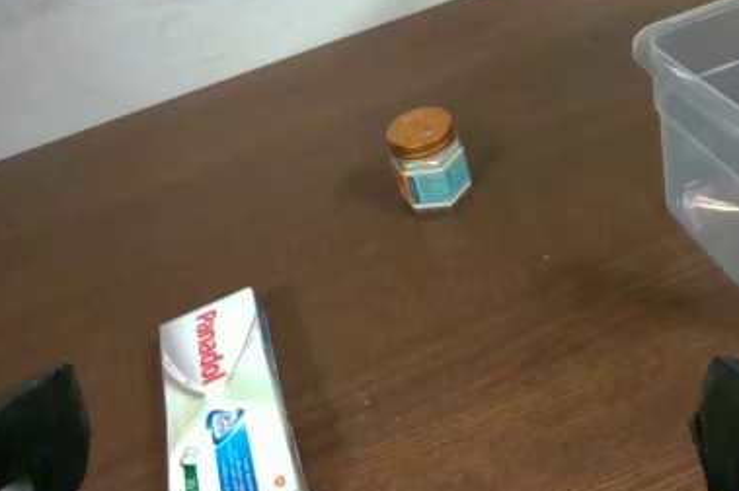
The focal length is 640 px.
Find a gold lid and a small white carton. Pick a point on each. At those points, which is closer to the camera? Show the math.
Gold lid: pixel (420, 131), depth ≈ 36.9 cm
Small white carton: pixel (233, 462), depth ≈ 24.8 cm
Comparison: 24.8 < 36.9
Answer: small white carton
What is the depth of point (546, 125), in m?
0.42
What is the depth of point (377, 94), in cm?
51.4
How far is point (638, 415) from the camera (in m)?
0.25
